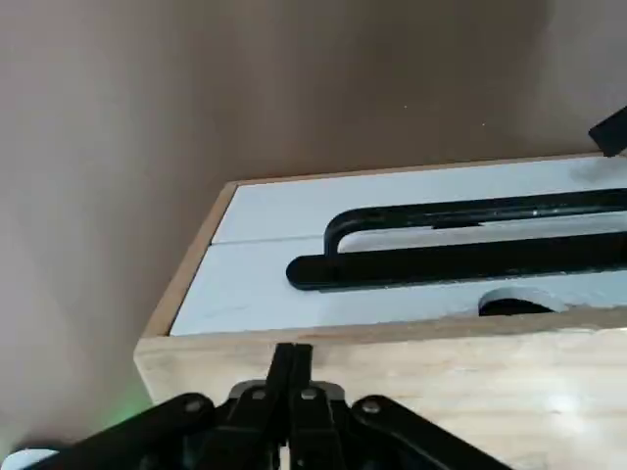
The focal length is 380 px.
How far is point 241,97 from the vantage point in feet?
0.998

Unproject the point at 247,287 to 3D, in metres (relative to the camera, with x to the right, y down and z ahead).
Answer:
(-0.036, 0.025, 0.200)

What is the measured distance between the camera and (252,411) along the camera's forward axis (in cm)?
10.1

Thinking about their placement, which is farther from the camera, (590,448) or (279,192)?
(279,192)

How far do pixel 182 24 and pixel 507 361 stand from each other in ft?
0.993

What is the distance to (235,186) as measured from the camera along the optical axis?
326 millimetres

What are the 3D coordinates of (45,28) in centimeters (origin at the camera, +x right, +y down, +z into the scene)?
(-20.1, -15.8, 28.1)

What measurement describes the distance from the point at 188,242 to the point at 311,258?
0.674 feet

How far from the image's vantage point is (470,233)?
21.4 cm

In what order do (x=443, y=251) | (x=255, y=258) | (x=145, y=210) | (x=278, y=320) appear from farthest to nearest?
(x=145, y=210)
(x=255, y=258)
(x=443, y=251)
(x=278, y=320)

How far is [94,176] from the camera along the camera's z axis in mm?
338

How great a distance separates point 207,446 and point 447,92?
0.993ft

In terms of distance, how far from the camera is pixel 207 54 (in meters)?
0.289

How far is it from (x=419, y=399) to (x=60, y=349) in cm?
44.4

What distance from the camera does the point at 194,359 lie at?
165mm

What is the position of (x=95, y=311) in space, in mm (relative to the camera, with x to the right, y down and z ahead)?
(-242, 79, 415)

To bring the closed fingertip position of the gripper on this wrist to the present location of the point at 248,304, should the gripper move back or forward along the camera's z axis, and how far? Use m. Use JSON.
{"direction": "forward", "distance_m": 0.032}

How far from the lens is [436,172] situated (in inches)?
12.24

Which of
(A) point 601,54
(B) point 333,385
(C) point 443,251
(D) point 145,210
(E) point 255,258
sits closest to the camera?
(B) point 333,385

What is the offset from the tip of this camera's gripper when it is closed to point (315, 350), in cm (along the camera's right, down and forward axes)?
(0.9, -0.4, 0.5)

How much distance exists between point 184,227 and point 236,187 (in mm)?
77

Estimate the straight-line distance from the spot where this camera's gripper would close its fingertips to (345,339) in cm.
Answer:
2.4

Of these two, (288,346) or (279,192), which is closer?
(288,346)

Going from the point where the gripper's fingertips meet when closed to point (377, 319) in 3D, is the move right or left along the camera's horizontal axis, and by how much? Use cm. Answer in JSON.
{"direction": "right", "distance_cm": 3.6}

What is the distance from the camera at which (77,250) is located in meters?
0.376

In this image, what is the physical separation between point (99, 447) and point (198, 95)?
27.6 centimetres

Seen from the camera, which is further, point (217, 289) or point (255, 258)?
point (255, 258)
